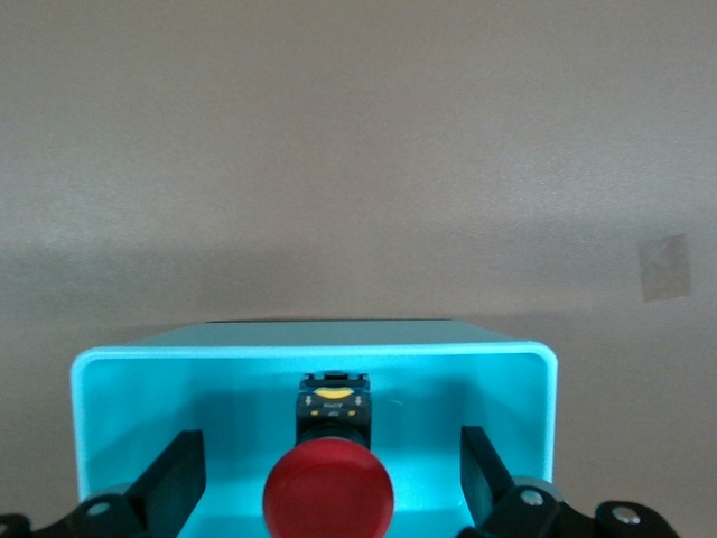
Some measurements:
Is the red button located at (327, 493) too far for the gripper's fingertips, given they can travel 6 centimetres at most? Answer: No.
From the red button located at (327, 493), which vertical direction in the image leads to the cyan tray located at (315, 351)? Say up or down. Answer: Up.
